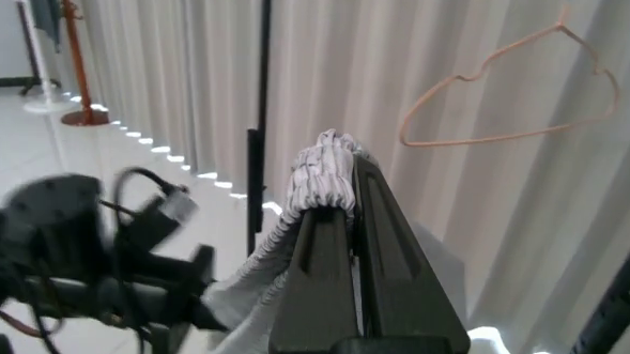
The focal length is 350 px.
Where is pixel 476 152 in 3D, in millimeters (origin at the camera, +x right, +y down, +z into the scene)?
(526, -79, 1126)

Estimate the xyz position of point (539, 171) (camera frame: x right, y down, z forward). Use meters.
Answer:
(0.672, -0.016, 1.028)

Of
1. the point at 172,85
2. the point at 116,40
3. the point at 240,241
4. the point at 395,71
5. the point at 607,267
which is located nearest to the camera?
the point at 607,267

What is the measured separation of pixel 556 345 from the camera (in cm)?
113.8

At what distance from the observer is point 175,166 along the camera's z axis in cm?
232.8

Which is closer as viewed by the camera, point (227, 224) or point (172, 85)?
point (227, 224)

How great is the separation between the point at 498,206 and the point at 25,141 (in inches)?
126.60

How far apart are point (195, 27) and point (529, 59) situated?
1.628m

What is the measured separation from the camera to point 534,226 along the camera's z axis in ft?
3.548

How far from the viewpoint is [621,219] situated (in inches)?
36.54

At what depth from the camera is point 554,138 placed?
3.181 feet

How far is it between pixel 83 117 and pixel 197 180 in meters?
1.645

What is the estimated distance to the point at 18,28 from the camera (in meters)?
3.584

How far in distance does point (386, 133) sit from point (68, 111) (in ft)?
10.275

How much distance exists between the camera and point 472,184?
3.837 ft

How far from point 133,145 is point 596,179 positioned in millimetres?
2692

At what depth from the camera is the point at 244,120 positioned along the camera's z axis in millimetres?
1846

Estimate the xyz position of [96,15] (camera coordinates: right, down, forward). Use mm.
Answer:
(-1704, -1262, 2711)

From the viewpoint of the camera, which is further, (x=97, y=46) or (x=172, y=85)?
(x=97, y=46)

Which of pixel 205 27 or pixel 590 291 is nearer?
pixel 590 291

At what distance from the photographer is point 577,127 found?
0.935 metres

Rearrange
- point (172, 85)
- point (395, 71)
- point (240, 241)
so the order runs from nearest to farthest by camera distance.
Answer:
1. point (395, 71)
2. point (240, 241)
3. point (172, 85)

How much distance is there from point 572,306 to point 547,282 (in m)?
0.100
